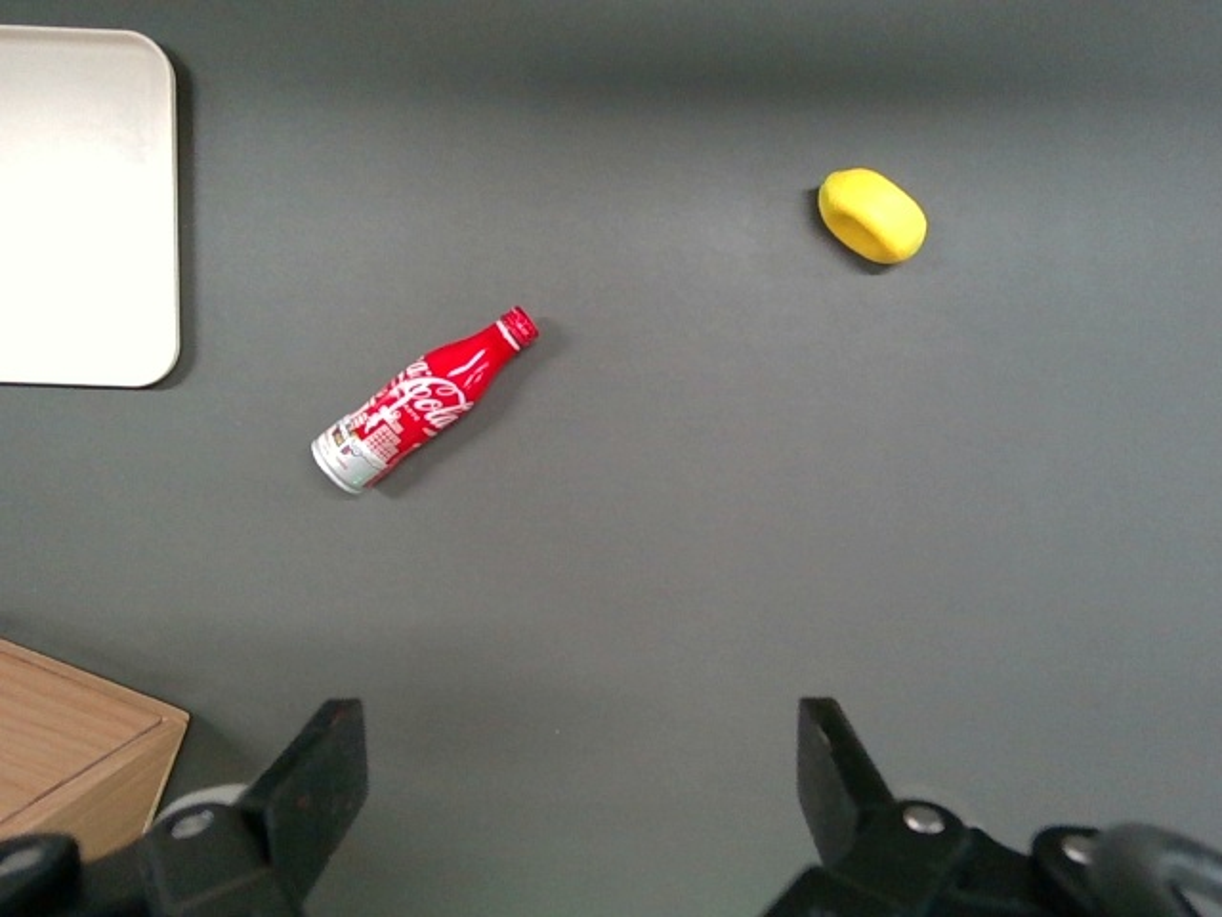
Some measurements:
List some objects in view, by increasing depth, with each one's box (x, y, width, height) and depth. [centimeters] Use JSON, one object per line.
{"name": "wooden box", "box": [0, 640, 189, 220], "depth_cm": 52.1}
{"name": "yellow lemon", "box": [817, 168, 111, 96], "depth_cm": 52.5}
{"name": "red coca-cola bottle", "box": [311, 308, 227, 187], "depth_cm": 53.1}
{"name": "white tray", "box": [0, 27, 179, 361], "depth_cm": 57.4}

